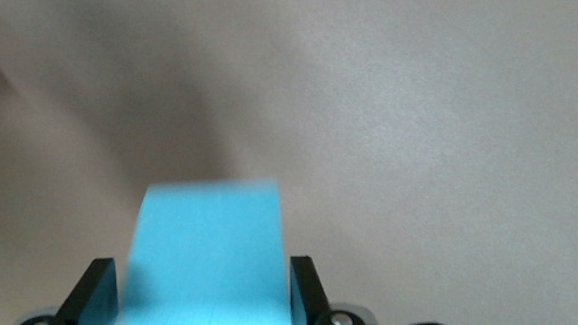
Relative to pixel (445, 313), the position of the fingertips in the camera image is higher.
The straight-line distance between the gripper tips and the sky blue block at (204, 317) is 0.02m.
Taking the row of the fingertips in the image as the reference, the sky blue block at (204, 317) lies below it.
